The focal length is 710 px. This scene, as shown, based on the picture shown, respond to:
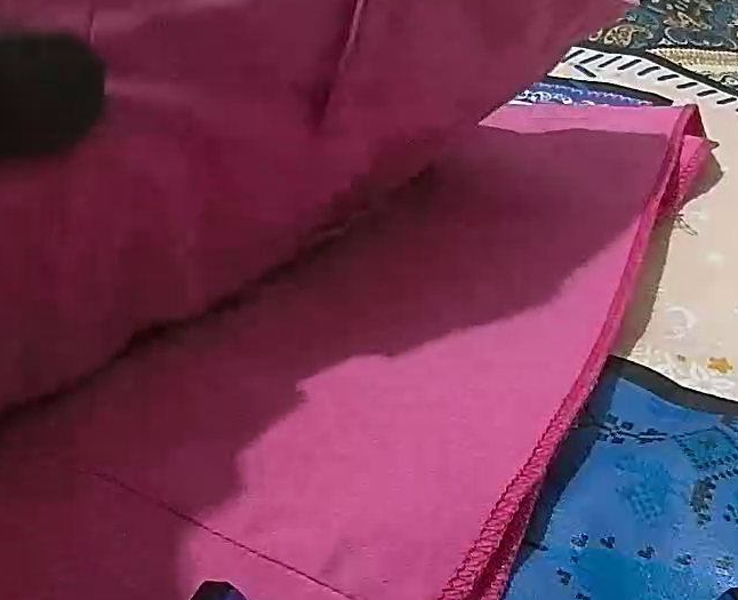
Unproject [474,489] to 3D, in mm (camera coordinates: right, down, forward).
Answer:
(19, 35, 126)

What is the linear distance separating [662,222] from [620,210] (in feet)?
0.111

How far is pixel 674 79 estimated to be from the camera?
0.311m

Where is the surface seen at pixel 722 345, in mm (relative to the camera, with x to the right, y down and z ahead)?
(90, 10, 166)

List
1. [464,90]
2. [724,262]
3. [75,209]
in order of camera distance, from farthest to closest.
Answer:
[724,262], [464,90], [75,209]

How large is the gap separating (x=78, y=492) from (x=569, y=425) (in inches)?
3.93

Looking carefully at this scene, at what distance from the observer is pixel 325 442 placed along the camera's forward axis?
136 millimetres

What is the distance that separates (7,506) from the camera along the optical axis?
124mm

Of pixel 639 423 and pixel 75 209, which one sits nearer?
pixel 75 209

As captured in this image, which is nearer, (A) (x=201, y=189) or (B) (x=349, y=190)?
(A) (x=201, y=189)

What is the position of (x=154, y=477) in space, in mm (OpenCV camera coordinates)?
(-42, 33, 131)

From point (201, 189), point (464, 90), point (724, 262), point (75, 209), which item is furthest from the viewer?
point (724, 262)

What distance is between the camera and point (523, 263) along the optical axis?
0.176m

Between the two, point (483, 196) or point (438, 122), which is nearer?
point (438, 122)

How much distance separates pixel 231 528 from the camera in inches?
4.82

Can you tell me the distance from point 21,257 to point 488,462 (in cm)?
9.2

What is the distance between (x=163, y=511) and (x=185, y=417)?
22 millimetres

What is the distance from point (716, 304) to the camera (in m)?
0.178

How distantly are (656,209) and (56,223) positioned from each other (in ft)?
0.520

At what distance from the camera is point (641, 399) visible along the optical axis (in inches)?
6.02

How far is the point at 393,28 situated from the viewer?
13.2 centimetres

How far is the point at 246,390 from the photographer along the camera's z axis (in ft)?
0.482

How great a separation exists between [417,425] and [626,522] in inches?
1.79
